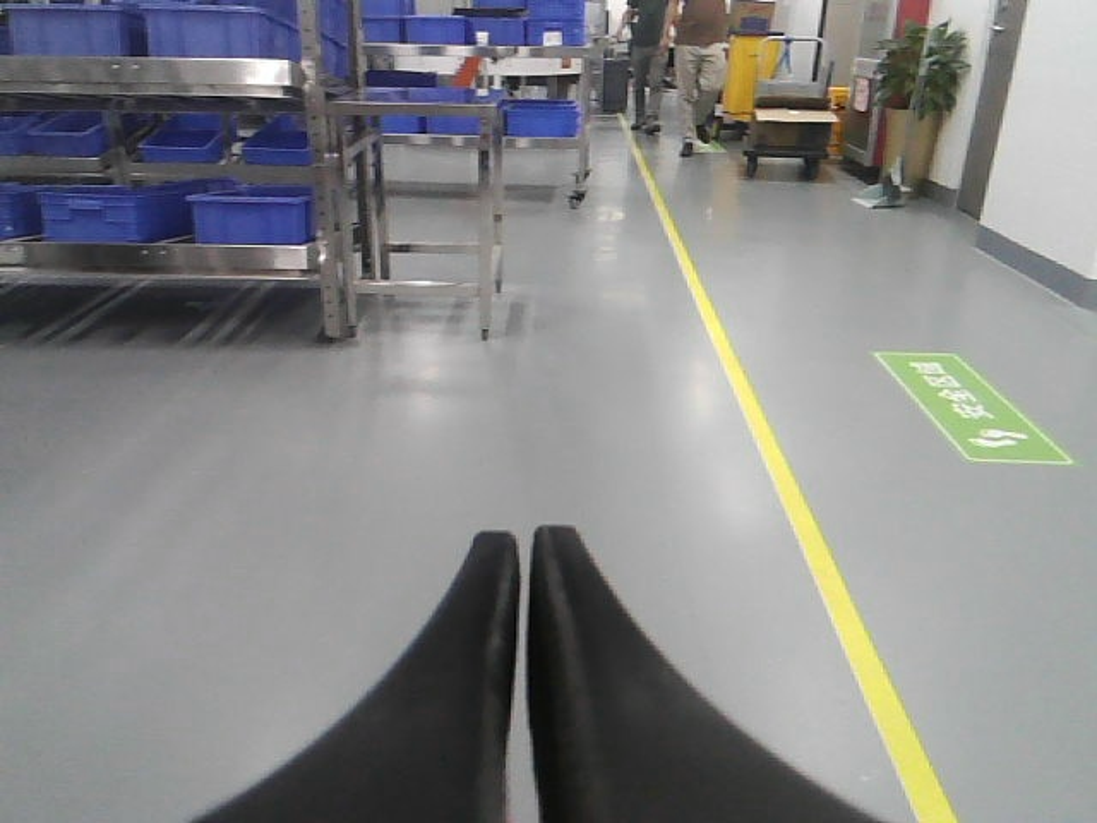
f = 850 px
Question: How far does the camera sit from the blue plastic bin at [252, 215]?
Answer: 260.7 centimeters

